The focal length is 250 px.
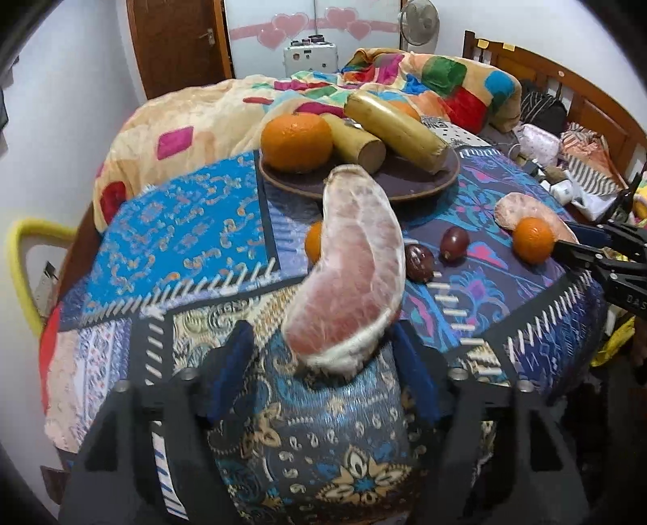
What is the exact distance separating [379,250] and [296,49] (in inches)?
69.83

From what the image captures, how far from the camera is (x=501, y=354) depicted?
10.4 centimetres

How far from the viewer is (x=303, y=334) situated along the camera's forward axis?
0.313ft

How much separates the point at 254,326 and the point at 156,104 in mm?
742

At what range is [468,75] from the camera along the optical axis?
0.457 metres

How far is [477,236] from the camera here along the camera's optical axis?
6.41 inches

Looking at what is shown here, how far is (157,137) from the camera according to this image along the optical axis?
0.431m

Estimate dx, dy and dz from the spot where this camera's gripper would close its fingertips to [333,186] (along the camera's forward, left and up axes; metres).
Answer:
(0.001, -0.005, 0.075)

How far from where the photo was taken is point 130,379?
107 millimetres

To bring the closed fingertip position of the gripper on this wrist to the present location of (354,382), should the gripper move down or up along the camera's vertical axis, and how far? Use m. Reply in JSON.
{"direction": "down", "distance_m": 0.024}

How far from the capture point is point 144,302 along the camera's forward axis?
0.484 feet

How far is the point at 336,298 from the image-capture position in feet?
0.336

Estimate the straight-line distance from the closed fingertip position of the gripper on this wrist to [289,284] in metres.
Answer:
0.035

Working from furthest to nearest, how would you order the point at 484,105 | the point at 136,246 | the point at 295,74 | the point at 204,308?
1. the point at 295,74
2. the point at 484,105
3. the point at 136,246
4. the point at 204,308

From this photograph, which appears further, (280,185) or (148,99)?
(148,99)

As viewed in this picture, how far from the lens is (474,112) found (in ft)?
1.575

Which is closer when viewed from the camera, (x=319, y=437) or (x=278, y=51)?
(x=319, y=437)

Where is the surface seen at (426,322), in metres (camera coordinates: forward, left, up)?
(0.126, -0.056, -0.034)

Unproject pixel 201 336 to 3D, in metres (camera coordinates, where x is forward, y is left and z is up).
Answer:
(0.129, 0.073, -0.045)

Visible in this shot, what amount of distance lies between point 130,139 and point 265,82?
1.741ft

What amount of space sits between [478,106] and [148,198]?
73.9cm

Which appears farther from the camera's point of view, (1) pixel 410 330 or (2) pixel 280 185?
(2) pixel 280 185

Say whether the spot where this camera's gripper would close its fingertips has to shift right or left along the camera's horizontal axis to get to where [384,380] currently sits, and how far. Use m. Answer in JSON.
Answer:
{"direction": "right", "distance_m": 0.029}

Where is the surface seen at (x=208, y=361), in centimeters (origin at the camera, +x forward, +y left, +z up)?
(7.9, 4.3, -3.7)

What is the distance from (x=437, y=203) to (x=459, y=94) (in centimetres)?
59.3

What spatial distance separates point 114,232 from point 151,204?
5.9 cm

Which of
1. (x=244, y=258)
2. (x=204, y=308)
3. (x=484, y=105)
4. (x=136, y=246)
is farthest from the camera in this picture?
(x=484, y=105)
